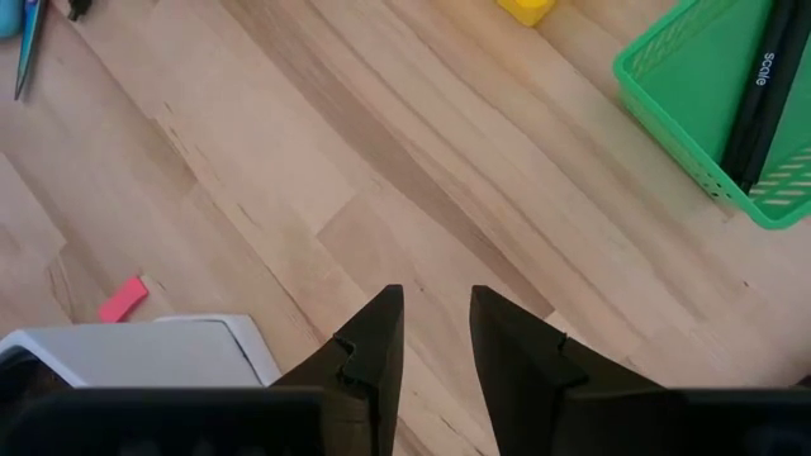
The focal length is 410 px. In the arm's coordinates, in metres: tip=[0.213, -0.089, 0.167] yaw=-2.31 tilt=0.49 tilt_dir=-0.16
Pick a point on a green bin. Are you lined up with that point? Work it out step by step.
Green bin: pixel (691, 88)
Spot straight below the gripper: (489, 267)
Gap right in the picture ≈ 0.122 m
Gap up in the picture ≈ 0.110 m
Picture right, in the arm's axes = (cos(yaw), sin(yaw)) = (cos(-2.31), sin(-2.31)) = (-0.674, -0.739)
Picture up, in the arm's axes = (-sin(yaw), cos(yaw)) = (0.739, -0.674)
Move = gap right · picture right + gap up · picture up = 0.122 · (-0.674, -0.739) + 0.110 · (0.739, -0.674) = (-0.001, -0.164) m
Target = tip + move = (0.213, -0.089) + (-0.001, -0.164) = (0.212, -0.253) m
Length of the move = √((-0.001)² + (-0.164)²) = 0.164 m
Lined up (within 0.02 m)? 0.164 ≥ 0.02, so no
